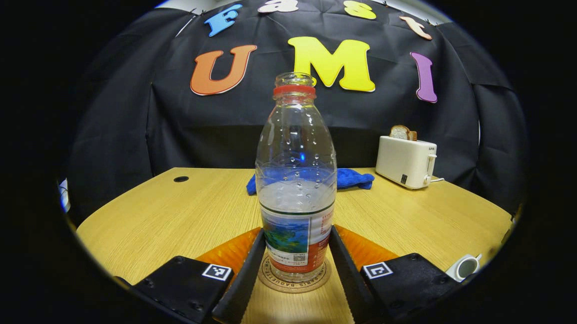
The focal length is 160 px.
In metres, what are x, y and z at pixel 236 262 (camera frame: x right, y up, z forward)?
(-0.036, -0.074, 0.081)

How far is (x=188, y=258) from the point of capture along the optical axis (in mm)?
67

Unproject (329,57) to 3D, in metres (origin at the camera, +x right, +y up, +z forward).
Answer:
(0.138, 0.429, 0.440)

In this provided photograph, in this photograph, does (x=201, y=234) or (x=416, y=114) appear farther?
(x=416, y=114)

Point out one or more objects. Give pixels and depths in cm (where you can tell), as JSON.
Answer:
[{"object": "round coaster", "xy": [294, 282], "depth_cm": 11.7}, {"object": "clear water bottle", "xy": [296, 181]}]

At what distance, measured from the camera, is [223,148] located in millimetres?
535

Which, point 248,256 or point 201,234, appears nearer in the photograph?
point 248,256

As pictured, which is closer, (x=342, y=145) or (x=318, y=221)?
(x=318, y=221)

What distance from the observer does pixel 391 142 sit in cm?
40.3

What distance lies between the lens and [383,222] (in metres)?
0.22

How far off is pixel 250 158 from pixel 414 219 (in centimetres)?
51.1

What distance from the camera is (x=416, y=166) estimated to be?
317 mm

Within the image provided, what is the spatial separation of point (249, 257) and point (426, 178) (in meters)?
0.47

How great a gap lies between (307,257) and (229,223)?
176 mm

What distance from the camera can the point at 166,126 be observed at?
51.8 cm

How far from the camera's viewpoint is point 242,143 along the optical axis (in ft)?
1.73

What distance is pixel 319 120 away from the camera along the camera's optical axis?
3.76 inches

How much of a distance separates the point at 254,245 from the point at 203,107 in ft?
1.90
